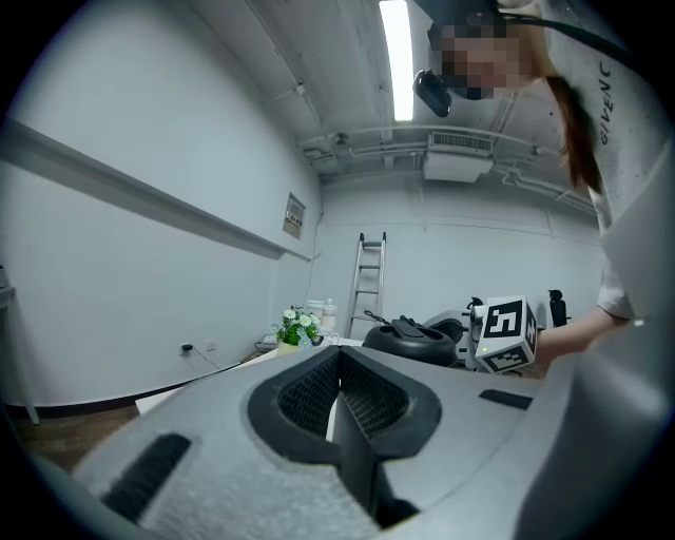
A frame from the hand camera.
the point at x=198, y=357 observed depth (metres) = 1.01
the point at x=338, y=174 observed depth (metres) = 2.77
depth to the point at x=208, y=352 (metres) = 1.11
